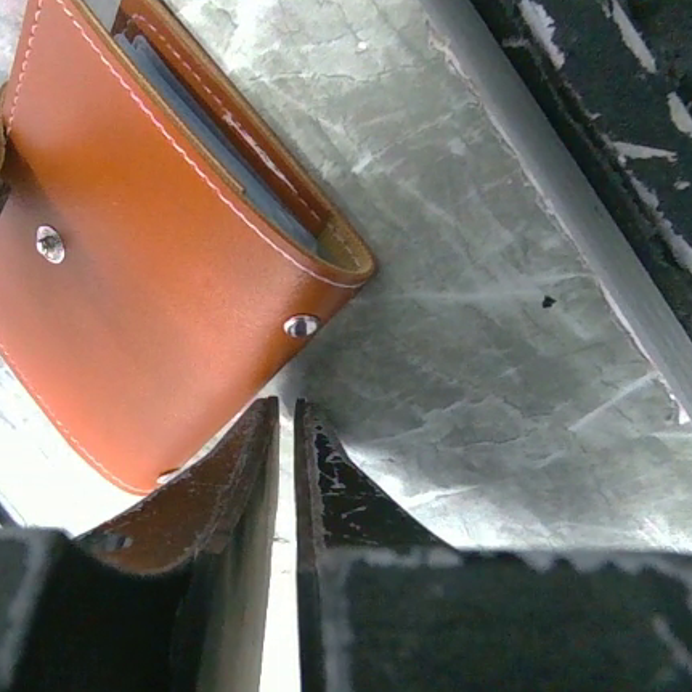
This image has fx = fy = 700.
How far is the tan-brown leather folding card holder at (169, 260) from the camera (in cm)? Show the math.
Physical size ≈ 8.0 cm
Opposite edges: (3, 90), (258, 390)
Size in pixels = √((258 − 3)² + (390 − 90)²) = 394 px
Depth = focal length × physical size ÷ size in pixels = 700 × 8.0 ÷ 394 = 14.2 cm
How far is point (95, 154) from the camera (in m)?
0.13
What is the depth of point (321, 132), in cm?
12.1
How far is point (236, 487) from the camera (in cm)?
9.4
